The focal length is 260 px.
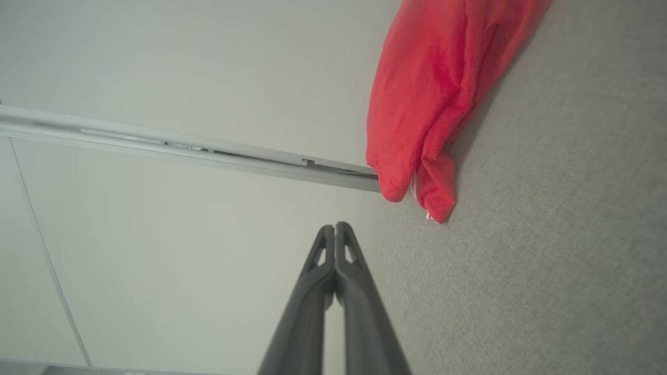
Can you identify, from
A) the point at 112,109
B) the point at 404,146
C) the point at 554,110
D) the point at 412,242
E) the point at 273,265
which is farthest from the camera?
the point at 273,265

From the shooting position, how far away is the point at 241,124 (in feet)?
2.119

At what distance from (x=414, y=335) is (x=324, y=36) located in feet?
1.932

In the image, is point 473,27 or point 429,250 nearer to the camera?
point 473,27

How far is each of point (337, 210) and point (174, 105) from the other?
0.501 metres

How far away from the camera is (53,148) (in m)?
0.578

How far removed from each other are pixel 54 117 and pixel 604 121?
0.888 m

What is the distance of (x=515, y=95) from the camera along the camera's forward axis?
0.185 metres

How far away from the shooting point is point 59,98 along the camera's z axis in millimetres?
543

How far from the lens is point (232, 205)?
2.368ft

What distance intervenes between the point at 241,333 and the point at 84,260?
562 millimetres

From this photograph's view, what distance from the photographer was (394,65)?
0.806ft

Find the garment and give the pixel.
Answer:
(437, 99)

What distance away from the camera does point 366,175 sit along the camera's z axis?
2.399 feet

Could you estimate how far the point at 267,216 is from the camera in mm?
750

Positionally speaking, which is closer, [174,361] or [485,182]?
[485,182]

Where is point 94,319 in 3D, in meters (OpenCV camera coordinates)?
(-0.792, 0.444, 0.817)

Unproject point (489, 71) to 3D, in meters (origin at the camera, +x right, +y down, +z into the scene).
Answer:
(0.125, -0.091, 0.198)
